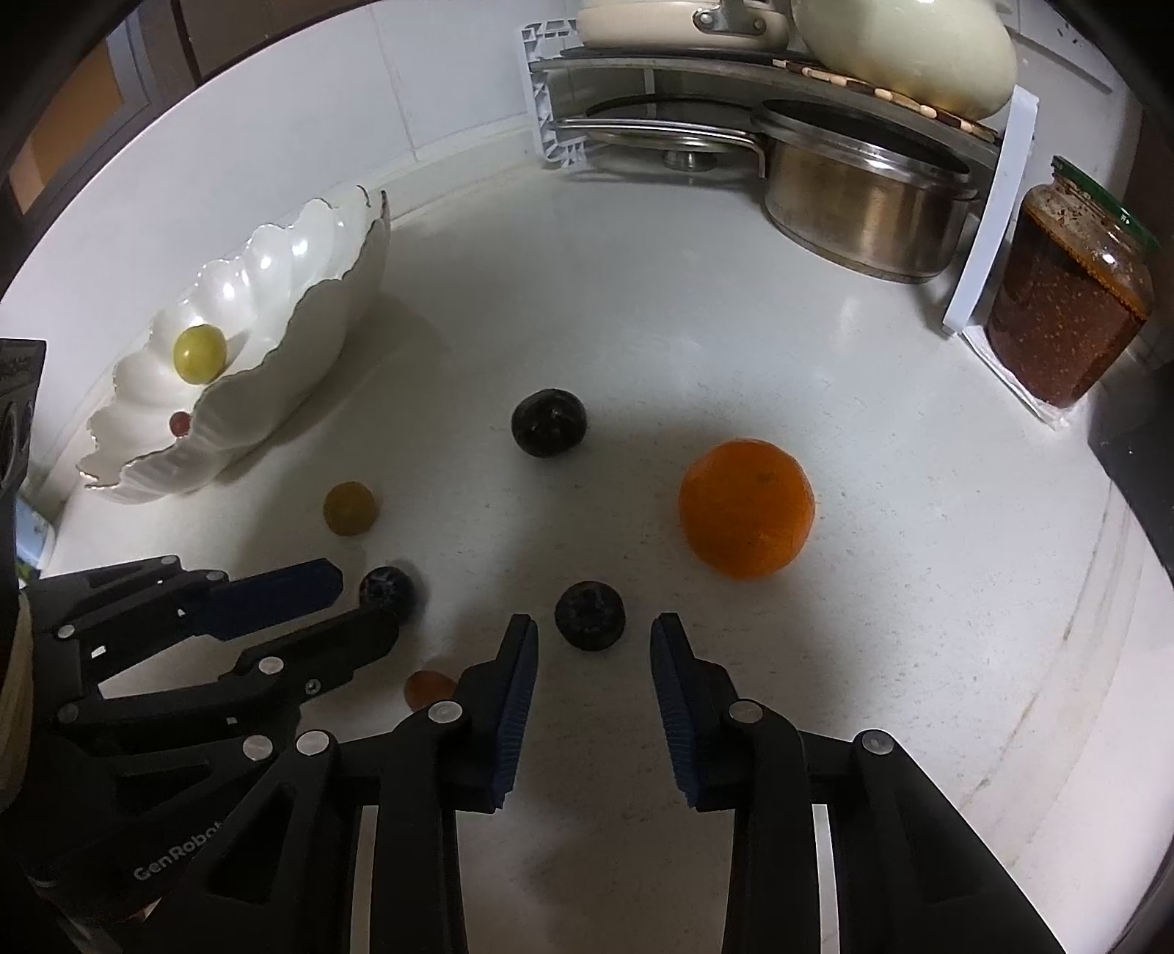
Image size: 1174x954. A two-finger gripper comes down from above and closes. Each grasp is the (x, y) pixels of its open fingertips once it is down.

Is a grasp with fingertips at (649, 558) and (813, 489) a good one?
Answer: Yes

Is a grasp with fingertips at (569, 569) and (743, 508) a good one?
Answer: No

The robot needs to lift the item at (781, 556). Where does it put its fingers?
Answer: [[649, 491], [825, 560]]

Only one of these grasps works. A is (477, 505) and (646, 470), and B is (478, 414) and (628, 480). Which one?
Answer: B

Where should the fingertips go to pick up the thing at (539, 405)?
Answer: [[475, 457], [632, 423]]

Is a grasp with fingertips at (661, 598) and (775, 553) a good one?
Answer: No

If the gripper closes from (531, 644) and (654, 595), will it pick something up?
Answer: Yes

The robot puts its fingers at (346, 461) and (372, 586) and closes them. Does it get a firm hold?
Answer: No

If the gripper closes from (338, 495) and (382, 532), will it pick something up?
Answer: Yes

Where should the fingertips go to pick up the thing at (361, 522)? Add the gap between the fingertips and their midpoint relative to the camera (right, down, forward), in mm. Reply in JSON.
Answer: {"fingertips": [[315, 499], [406, 536]], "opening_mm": 60, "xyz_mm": [-101, 5, 173]}

